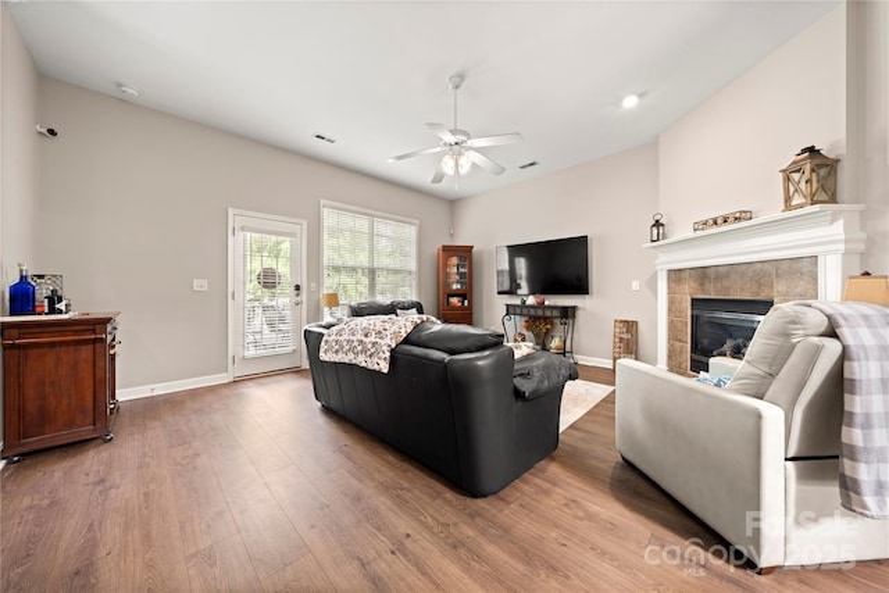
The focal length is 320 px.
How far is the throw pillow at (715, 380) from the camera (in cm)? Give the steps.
Endpoints: (696, 378), (729, 382)
Actual span ≈ 18.4 cm
Apparent span = √((729 − 696)² + (382 − 378)²) = 33 px
Depth = focal length × actual span / apparent span = 320 × 18.4 / 33 = 178.4 cm
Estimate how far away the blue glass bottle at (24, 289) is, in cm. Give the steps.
Endpoints: (22, 263), (23, 315)
Actual span ≈ 33.8 cm
Apparent span = √((23 − 22)² + (315 − 263)²) = 52 px
Depth = focal length × actual span / apparent span = 320 × 33.8 / 52 = 208.0 cm
